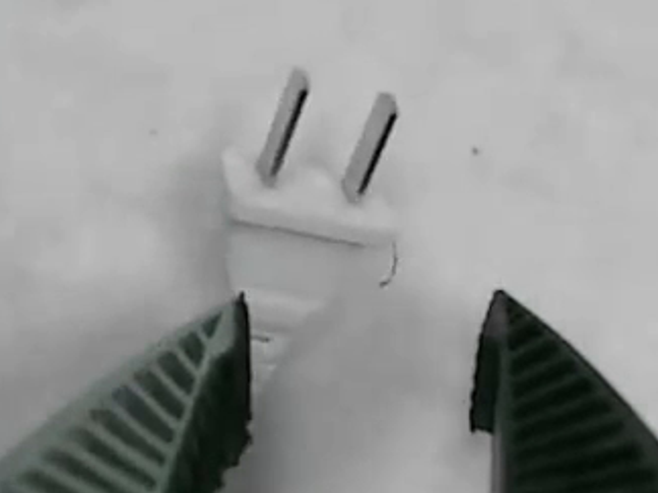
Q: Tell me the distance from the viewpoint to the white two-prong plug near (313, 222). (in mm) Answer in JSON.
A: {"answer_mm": 140}
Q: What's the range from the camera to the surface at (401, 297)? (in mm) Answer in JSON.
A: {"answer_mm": 152}
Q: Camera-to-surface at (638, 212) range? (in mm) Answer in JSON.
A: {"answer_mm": 152}
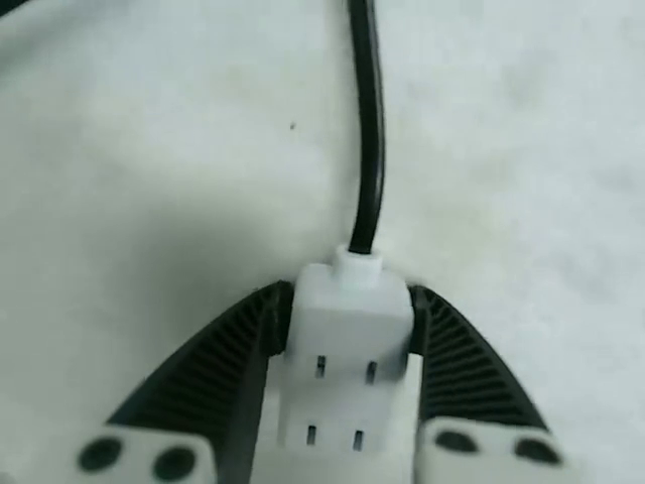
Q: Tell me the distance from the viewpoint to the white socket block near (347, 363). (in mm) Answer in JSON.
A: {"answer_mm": 126}
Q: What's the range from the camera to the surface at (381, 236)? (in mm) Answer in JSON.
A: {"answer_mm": 146}
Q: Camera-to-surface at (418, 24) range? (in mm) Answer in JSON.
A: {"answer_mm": 120}
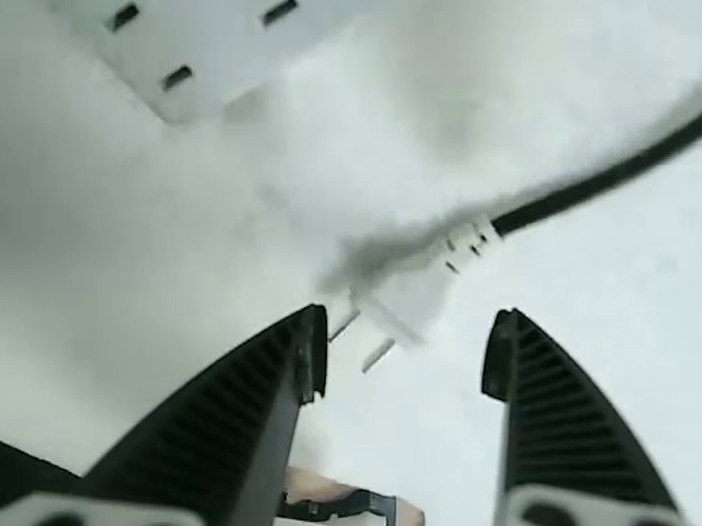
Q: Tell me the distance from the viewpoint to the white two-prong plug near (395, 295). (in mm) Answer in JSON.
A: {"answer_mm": 172}
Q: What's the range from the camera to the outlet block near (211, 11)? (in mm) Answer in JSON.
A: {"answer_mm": 108}
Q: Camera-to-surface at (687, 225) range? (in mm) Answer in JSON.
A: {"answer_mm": 154}
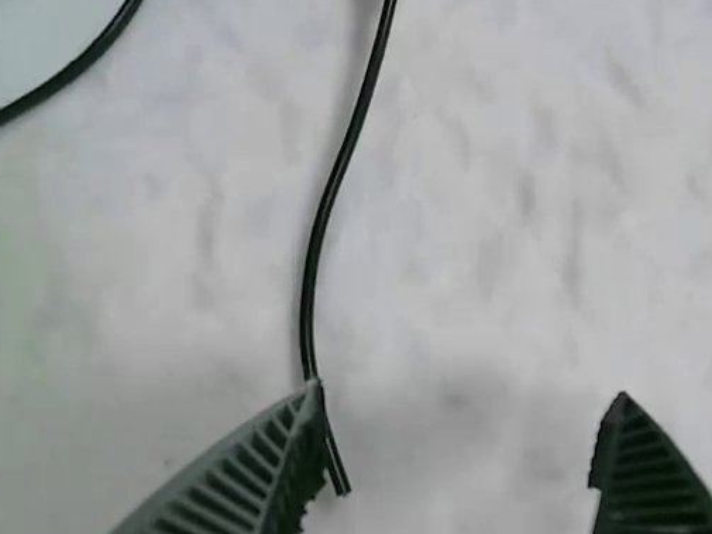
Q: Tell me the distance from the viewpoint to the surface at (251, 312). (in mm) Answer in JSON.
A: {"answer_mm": 151}
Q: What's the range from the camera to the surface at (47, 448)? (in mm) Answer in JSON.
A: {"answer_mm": 147}
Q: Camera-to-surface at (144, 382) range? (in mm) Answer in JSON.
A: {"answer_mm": 149}
